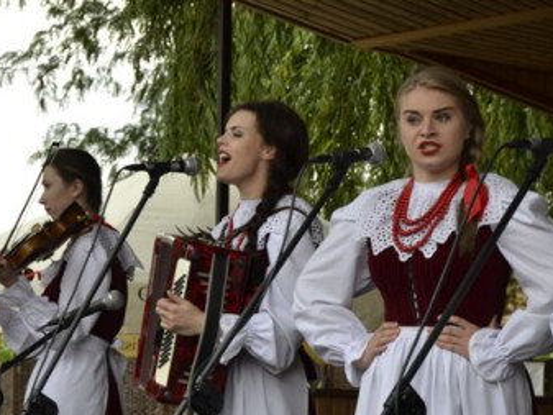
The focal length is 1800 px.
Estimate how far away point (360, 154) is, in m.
4.63
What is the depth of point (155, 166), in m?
5.21
